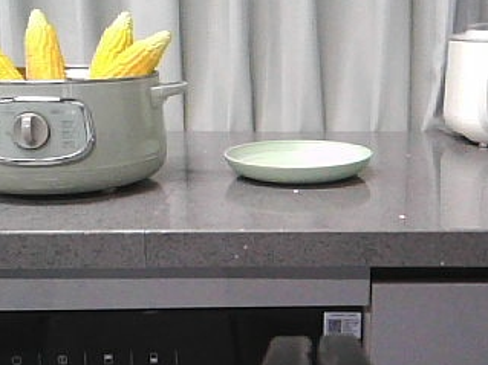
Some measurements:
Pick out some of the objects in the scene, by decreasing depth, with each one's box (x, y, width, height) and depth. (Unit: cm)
white plate: [225, 141, 147, 44], 104.8 cm
yellow corn cob: [90, 11, 43, 67], 99.3 cm
yellow corn cob: [24, 9, 42, 70], 98.4 cm
yellow corn cob: [98, 31, 73, 47], 91.9 cm

